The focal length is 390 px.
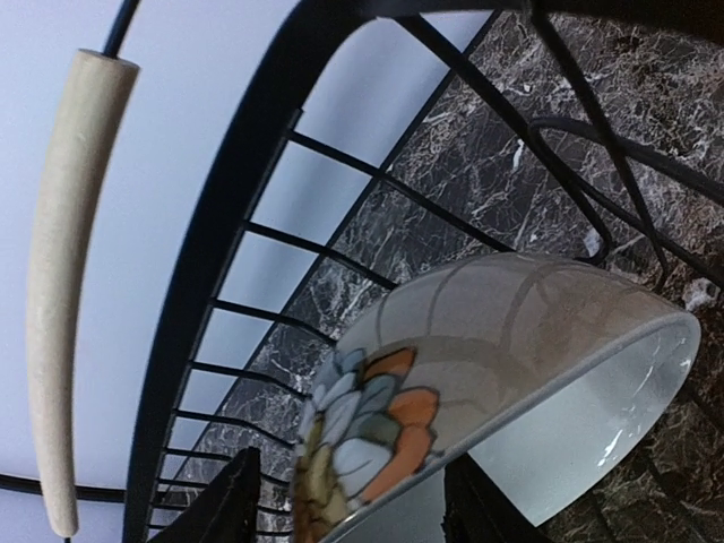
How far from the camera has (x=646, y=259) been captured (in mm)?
132

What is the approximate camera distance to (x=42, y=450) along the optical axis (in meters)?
0.116

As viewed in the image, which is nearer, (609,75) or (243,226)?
(243,226)

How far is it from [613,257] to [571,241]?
23mm

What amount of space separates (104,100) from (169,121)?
0.680ft

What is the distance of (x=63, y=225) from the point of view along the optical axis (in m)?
0.081

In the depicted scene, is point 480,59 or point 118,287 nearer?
point 480,59

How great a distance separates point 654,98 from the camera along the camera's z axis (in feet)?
0.436

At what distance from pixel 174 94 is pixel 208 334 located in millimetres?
270

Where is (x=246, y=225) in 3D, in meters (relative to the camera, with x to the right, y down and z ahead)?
(-0.028, -0.012, 0.101)

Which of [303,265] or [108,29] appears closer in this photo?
[108,29]

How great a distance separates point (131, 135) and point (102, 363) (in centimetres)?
30.2

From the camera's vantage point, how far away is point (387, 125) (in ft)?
1.008

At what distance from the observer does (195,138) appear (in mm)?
266

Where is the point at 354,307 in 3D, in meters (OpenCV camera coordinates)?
(0.002, 0.026, 0.292)

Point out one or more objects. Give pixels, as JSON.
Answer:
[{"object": "floral bowl", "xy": [487, 339]}]

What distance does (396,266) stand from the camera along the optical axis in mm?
263

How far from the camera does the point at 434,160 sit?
254 millimetres
